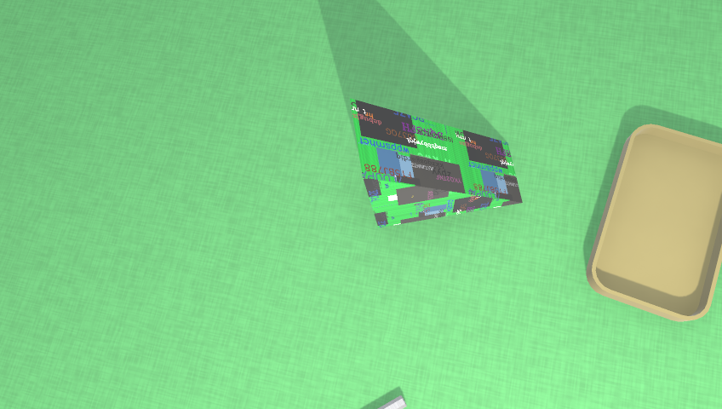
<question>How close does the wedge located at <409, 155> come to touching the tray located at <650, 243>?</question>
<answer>5.9 centimetres</answer>
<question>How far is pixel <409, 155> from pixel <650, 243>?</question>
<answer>20.3 centimetres</answer>
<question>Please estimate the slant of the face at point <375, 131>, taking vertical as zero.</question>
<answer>42°</answer>
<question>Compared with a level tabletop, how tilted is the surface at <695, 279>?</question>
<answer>0°</answer>
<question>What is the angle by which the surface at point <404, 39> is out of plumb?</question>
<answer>90°</answer>
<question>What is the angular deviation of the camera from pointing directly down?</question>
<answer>17°</answer>
